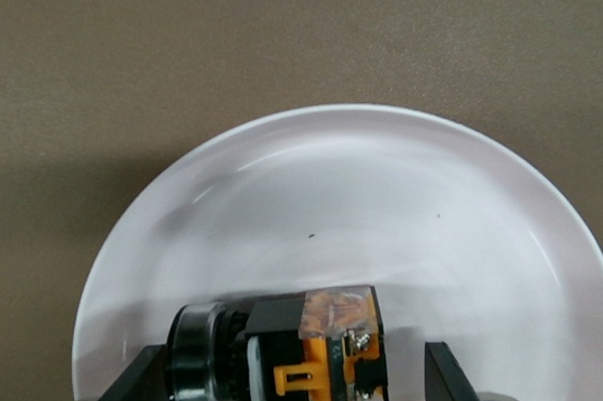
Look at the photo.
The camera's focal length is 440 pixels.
How far is it from the fingertips to the orange switch at [289, 360]?
1. 0.026 m
2. 0.040 m
2
